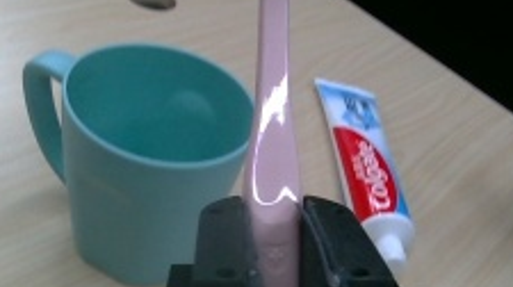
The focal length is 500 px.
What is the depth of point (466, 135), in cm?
46.2
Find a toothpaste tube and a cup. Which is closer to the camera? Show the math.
Toothpaste tube: pixel (365, 160), depth: about 34.8 cm
Cup: pixel (142, 142), depth: about 27.5 cm
Depths: 27.5 < 34.8
Closer: cup
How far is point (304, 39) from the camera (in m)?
0.50
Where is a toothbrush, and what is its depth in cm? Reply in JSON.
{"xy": [270, 178], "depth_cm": 9.9}
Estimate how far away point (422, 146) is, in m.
0.43
